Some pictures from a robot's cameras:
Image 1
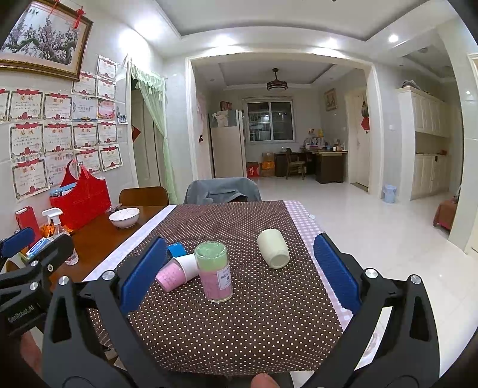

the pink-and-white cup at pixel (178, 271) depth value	0.38 meters
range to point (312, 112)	4.90 meters
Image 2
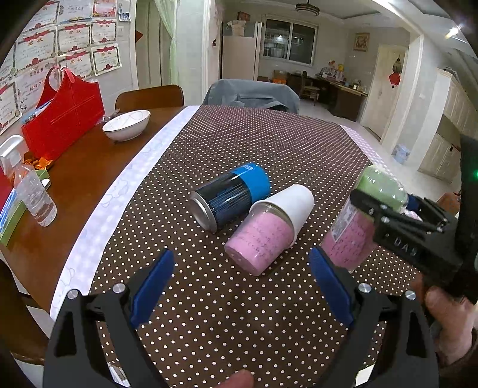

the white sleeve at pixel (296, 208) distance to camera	0.23 meters
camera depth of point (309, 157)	0.43 meters
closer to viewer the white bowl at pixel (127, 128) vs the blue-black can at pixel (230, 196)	the blue-black can
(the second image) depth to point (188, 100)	2.08 meters
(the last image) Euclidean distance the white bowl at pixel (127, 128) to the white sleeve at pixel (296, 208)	0.49 meters
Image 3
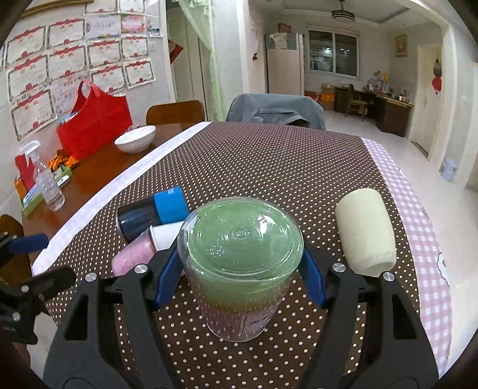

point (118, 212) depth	0.22 meters
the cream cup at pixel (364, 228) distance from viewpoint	0.18 meters
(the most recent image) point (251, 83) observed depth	2.27 meters
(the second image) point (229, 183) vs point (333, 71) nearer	point (229, 183)
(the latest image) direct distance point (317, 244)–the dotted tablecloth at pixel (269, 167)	0.22 meters
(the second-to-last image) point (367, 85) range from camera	2.69 meters
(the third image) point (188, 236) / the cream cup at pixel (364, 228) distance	0.19 meters
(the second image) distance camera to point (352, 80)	3.14 meters
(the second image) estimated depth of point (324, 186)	0.36 meters
